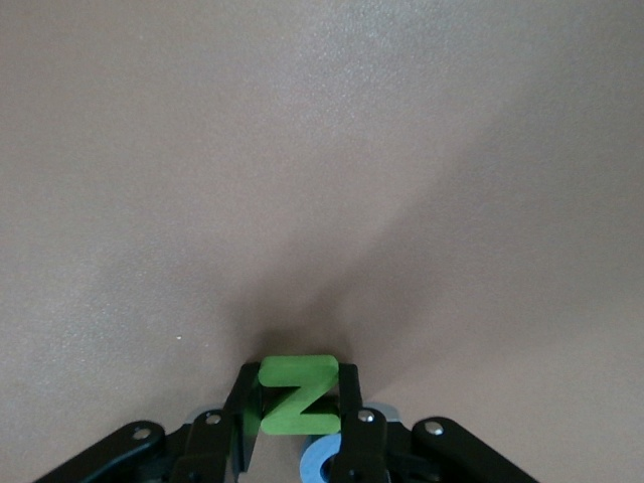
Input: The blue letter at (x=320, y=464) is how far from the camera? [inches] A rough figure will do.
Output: 6 inches
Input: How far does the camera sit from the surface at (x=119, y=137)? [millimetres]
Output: 144 millimetres
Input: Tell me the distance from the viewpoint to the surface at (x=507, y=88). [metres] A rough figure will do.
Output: 0.15 metres
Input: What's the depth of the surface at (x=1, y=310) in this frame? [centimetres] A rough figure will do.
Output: 15 centimetres
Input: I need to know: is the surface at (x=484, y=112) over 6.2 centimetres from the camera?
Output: Yes
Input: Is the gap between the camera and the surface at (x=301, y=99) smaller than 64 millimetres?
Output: No
